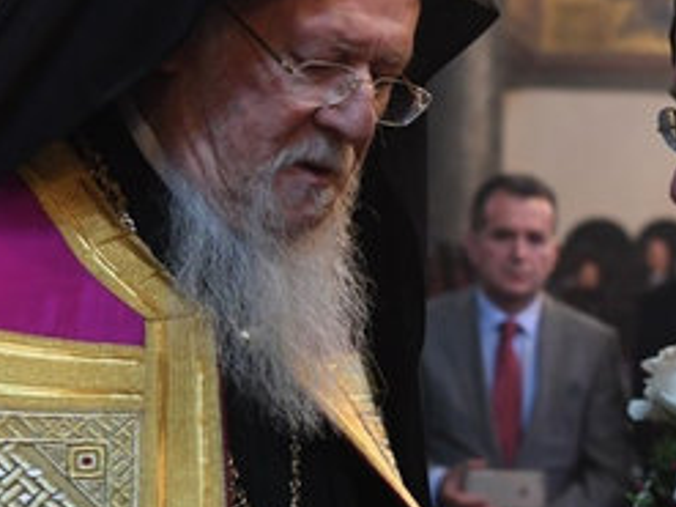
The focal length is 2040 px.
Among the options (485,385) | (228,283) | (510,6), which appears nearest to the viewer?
(228,283)

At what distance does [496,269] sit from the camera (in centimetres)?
669

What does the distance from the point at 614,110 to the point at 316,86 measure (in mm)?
17513

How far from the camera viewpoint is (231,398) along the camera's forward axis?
2592 mm

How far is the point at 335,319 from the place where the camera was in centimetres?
273

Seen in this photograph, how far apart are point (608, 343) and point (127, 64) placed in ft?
14.7

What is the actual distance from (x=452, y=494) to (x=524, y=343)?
1.09 m

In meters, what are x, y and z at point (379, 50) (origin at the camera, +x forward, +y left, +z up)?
(2.65, -0.05, 0.26)

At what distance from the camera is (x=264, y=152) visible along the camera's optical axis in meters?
2.60

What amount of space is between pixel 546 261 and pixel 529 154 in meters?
13.4

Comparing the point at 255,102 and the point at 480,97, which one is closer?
the point at 255,102

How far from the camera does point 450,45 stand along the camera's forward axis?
3034mm

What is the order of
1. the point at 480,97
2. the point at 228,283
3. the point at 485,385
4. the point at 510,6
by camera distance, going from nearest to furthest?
the point at 228,283
the point at 485,385
the point at 480,97
the point at 510,6

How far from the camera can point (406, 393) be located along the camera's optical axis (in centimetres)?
294

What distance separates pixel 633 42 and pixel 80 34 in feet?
58.4

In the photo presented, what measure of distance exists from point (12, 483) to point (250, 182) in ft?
1.82

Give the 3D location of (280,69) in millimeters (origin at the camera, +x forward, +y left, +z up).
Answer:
(2592, 71, 230)

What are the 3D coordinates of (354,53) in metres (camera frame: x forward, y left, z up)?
(2.63, -0.02, 0.26)

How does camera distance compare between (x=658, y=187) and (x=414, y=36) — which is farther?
(x=658, y=187)

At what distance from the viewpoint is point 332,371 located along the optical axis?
8.84 feet

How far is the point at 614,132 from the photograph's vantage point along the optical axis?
1976 centimetres

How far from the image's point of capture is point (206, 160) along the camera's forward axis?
8.63 feet
